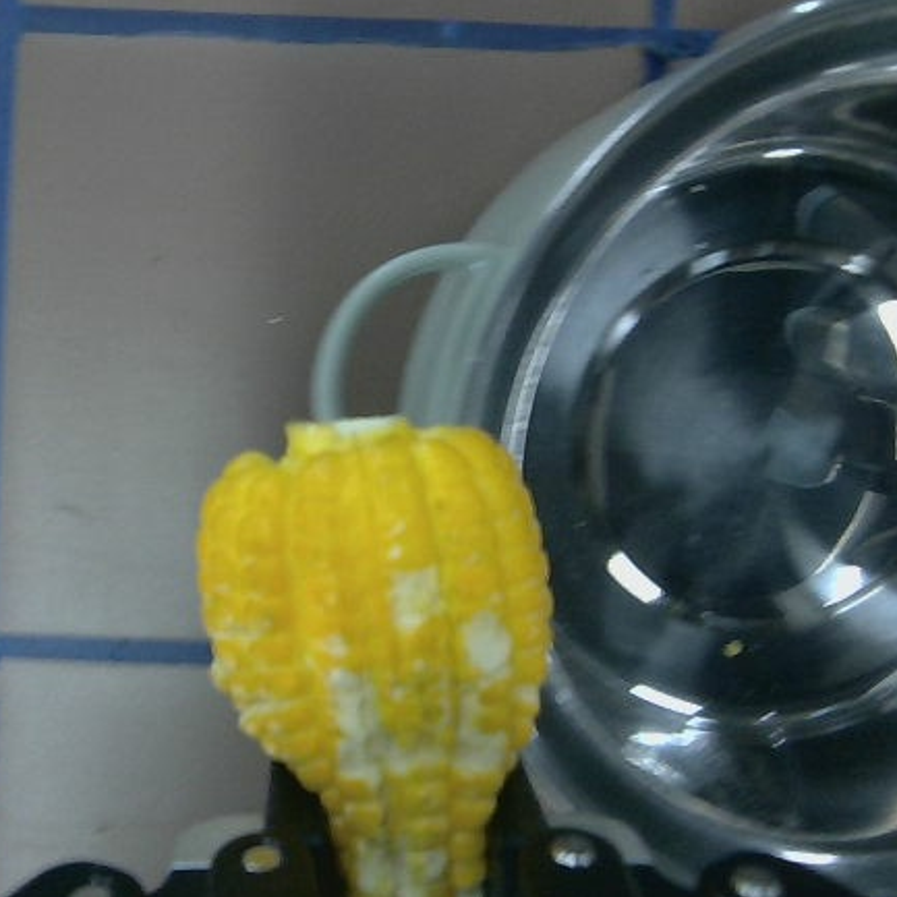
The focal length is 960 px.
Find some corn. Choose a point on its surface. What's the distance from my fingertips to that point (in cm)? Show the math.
Where the fingertips would meet: pixel (386, 775), depth ≈ 16.0 cm
Corn: pixel (378, 597), depth ≈ 12.3 cm
Forward = object depth - fingertip depth = 12.3 - 16.0 = -3.7 cm
Right of the fingertips ≈ -0.4 cm
Down from the fingertips ≈ -3.6 cm
Total distance = sqrt(forward^2 + right^2 + down^2) = sqrt((-3.7)^2 + (-0.4)^2 + (-3.6)^2) = 5.2 cm
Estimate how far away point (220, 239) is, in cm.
34.6
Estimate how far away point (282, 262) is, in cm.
34.7
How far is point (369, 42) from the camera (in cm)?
33.9
